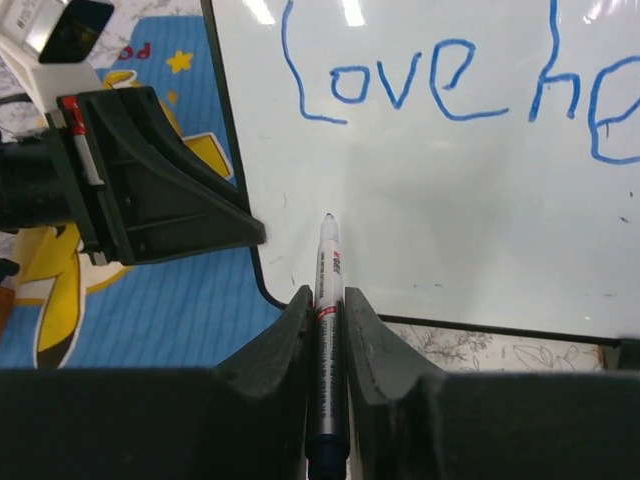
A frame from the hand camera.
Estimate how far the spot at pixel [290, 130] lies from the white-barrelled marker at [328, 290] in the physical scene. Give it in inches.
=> 4.7 inches
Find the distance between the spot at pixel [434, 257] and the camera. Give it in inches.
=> 9.7 inches
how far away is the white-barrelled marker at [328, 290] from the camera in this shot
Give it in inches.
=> 5.7 inches
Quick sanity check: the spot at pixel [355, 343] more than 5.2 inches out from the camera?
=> no
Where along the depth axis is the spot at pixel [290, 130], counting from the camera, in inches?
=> 9.3 inches
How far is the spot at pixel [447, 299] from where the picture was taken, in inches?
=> 10.1 inches
